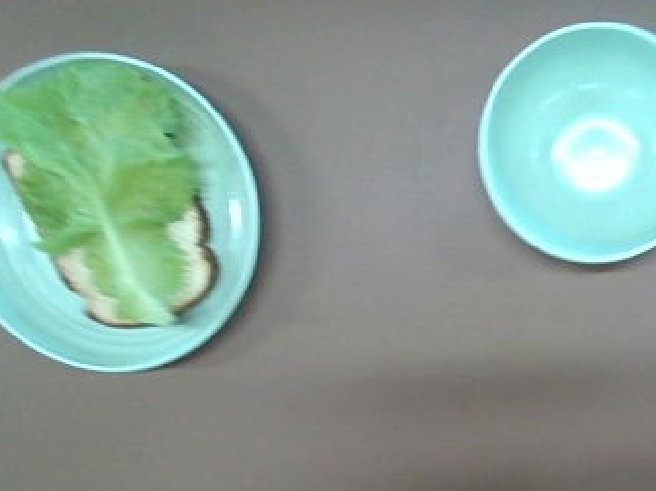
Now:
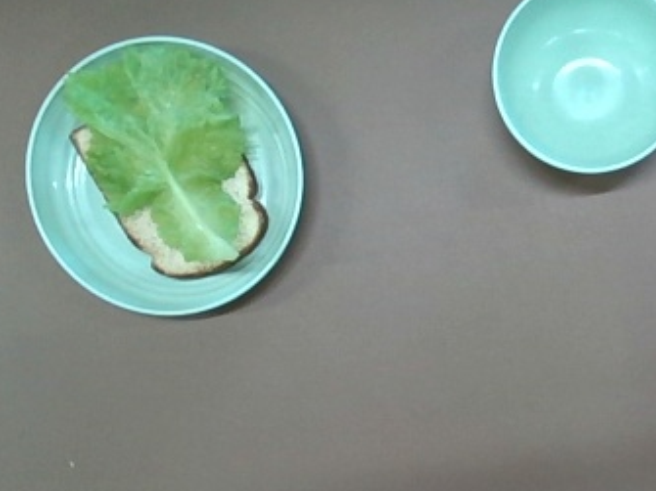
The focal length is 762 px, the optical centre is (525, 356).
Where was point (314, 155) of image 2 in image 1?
[276, 200]
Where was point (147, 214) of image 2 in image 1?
[81, 255]
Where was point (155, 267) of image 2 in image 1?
[90, 313]
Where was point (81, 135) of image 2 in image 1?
[12, 158]
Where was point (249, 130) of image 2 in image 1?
[204, 165]
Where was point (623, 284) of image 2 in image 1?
[616, 377]
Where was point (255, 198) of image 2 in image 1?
[205, 245]
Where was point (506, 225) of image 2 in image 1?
[488, 299]
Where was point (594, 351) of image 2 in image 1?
[576, 449]
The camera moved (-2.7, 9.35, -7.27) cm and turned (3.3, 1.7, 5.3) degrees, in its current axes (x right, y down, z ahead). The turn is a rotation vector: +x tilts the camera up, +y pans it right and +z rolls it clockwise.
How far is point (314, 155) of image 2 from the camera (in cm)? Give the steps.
Match in image 1: (276, 200)
Lens distortion: small
Without the rotation = (276, 200) rotated by (-3.3, -1.7, -5.3) degrees = (242, 268)
Shift in y = 268 - 155 = 113 px
Pixels from centre = 268 - 356 = -88 px
Depth = (focal length · move down - pixels from centre · move ahead) / shift = (762 · 9.35 - (-88) · (-7.27)) / 113 = (7124.7 - 639.76) / 113 = 6484.94 / 113 = 57.4 cm
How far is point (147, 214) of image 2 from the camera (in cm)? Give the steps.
Match in image 1: (81, 255)
Lens distortion: small
Without the rotation = (81, 255) rotated by (-3.3, -1.7, -5.3) degrees = (47, 341)
Shift in y = 341 - 214 = 127 px
Pixels from centre = 341 - 356 = -15 px
Depth = (focal length · move down - pixels from centre · move ahead) / shift = (762 · 9.35 - (-15) · (-7.27)) / 127 = (7124.7 - 109.05) / 127 = 7015.65 / 127 = 55.2 cm
